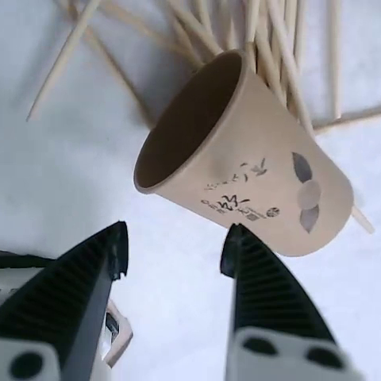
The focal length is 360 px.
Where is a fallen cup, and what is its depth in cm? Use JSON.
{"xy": [247, 158], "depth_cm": 13.4}
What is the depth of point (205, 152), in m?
0.13
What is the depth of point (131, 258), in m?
0.23
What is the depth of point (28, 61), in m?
0.19
